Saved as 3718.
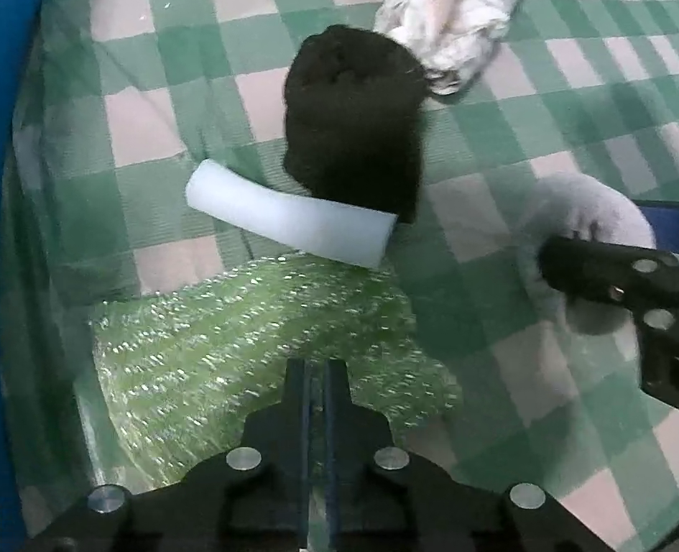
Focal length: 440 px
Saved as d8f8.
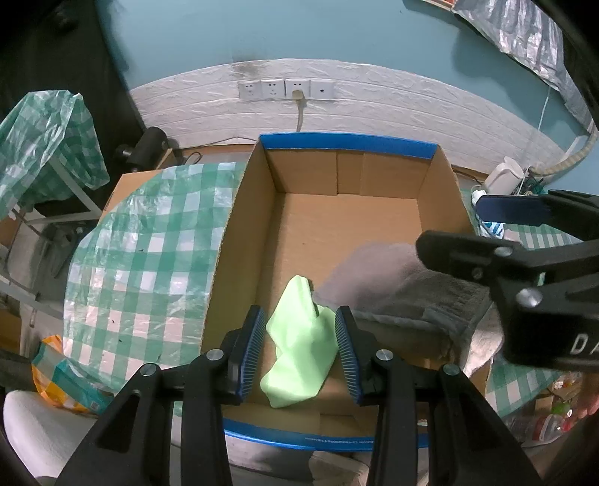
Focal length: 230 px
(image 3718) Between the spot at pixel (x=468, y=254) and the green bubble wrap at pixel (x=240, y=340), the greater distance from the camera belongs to the spot at pixel (x=468, y=254).
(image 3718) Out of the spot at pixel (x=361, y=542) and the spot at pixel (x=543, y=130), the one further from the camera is the spot at pixel (x=543, y=130).
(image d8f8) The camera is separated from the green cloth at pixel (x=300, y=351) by 0.230 m.
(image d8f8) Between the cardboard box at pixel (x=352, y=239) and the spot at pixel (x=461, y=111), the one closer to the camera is the cardboard box at pixel (x=352, y=239).
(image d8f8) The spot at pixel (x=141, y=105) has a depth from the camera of 0.666 m.
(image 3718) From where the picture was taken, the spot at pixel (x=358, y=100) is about 0.123 m away.
